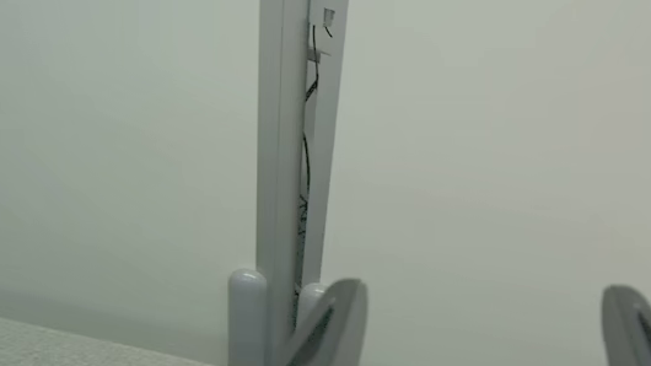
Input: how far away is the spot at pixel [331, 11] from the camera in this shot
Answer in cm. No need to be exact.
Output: 50 centimetres
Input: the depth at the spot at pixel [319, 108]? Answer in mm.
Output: 537 millimetres
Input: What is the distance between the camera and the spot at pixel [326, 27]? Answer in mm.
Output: 507 millimetres
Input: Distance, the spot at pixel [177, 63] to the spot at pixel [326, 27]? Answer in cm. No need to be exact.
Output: 13 centimetres
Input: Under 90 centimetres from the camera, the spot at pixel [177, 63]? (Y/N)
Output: Y
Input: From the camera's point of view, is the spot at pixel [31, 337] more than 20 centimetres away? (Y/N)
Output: Y
